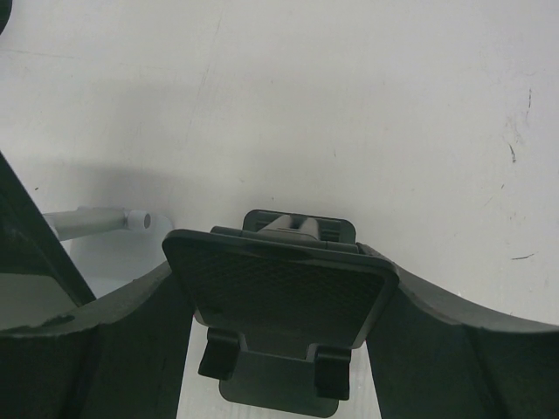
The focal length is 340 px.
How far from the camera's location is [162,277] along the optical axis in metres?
0.109

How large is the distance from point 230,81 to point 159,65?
0.057m

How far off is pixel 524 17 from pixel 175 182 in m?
0.277

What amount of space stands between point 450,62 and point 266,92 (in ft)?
0.436

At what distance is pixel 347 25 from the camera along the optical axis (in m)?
0.252

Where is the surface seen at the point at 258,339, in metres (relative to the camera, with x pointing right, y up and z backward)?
(-0.008, -0.049, -0.133)

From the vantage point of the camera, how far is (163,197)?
0.233 meters

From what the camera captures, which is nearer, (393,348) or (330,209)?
(393,348)

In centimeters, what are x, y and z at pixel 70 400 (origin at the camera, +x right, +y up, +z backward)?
(-3.9, -3.5, -6.3)

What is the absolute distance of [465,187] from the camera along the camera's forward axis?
22.2 cm

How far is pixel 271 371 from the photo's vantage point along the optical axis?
0.653 feet

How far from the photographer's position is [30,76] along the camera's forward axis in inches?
10.27

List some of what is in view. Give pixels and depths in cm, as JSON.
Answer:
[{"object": "black phone stand", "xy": [279, 297], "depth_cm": 11.0}]

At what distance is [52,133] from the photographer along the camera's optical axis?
0.249 meters

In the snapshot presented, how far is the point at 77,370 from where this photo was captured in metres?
0.061

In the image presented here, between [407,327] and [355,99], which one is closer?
[407,327]

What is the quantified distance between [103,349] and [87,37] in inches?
11.09

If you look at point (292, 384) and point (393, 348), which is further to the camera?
point (292, 384)
